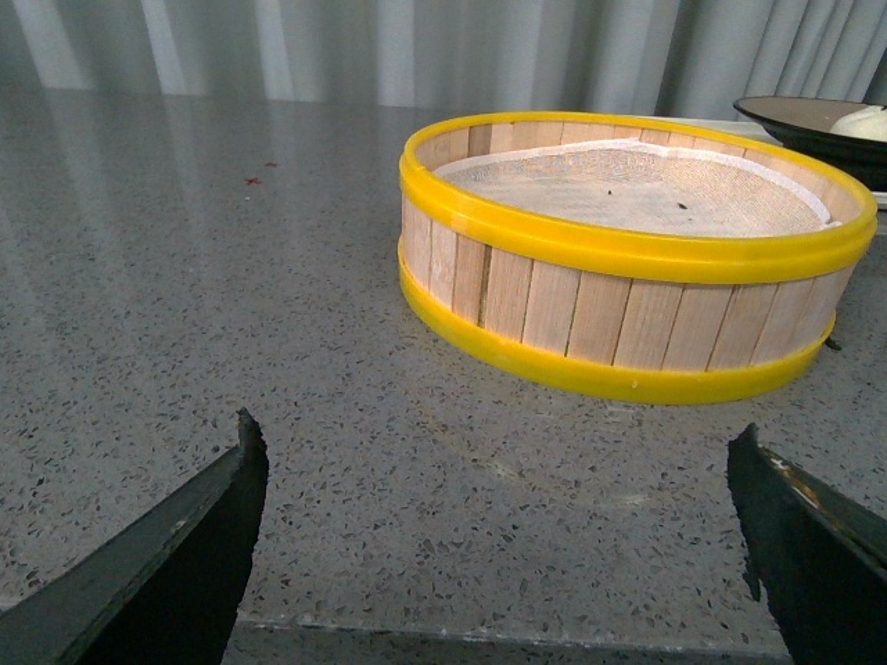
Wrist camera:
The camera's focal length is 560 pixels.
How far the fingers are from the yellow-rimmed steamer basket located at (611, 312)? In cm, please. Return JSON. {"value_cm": 11.5}
